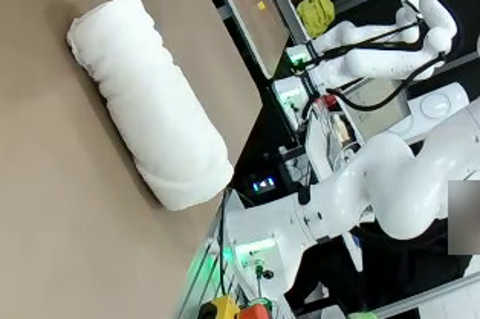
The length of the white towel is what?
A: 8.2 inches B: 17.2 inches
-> A
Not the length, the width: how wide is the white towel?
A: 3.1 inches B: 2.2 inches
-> A
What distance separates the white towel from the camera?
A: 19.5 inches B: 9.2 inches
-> A
